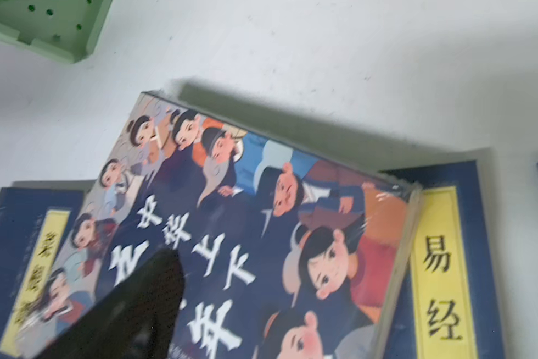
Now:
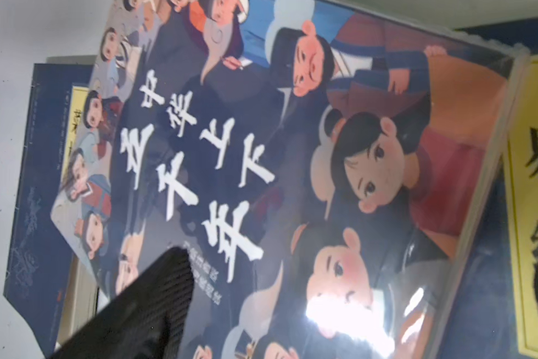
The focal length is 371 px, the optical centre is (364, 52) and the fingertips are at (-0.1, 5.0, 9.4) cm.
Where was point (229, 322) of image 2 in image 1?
out of view
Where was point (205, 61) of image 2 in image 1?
[202, 189]
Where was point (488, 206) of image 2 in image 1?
[401, 290]
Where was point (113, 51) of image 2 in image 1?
[114, 179]
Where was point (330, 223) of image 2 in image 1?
[296, 310]
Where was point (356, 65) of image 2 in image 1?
[319, 194]
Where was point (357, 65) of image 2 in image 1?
[320, 194]
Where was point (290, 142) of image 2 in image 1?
[268, 250]
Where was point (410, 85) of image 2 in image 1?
[352, 207]
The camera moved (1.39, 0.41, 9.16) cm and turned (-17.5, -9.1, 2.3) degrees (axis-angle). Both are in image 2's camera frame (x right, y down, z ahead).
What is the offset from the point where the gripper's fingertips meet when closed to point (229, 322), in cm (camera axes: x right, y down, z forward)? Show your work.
Match in image 1: out of view, so can't triangulate
Depth ≈ 15.1 cm
Right of the camera ≈ -5.5 cm
Down from the camera ≈ 10.3 cm
Offset = (right, down, depth) - fingertips = (-5.5, 10.3, 15.1) - (-0.1, 5.0, 9.4) = (-5.4, 5.3, 5.7) cm
Is that point where the fingertips would close? no
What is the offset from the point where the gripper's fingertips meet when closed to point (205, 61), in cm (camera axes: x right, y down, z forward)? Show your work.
Match in image 1: (202, 189)
Lens distortion: small
Without the rotation = (202, 189) rotated by (17.5, 9.1, -2.3) degrees = (279, 71)
Disparity in x = 279 - 205 = 74 px
Pixels from centre = 279 - 364 = -85 px
Depth = (focal length * move right - pixels from centre * move ahead) / disparity = (371 * 1.39 - (-85) * 9.16) / 74 = (515.69 - (-778.6)) / 74 = 1294.29 / 74 = 17.5 cm
Right of the camera = (x - centre x) * depth / focal length = (205 - 364) * 17.5 / 371 = -7.5 cm
Down from the camera = (y - centre y) * depth / focal length = (61 - 52) * 17.5 / 371 = 0.4 cm
Offset = (right, down, depth) - fingertips = (-7.5, 0.4, 17.5) - (-0.1, 5.0, 9.4) = (-7.4, -4.6, 8.1) cm
Is that point where the fingertips would close? no
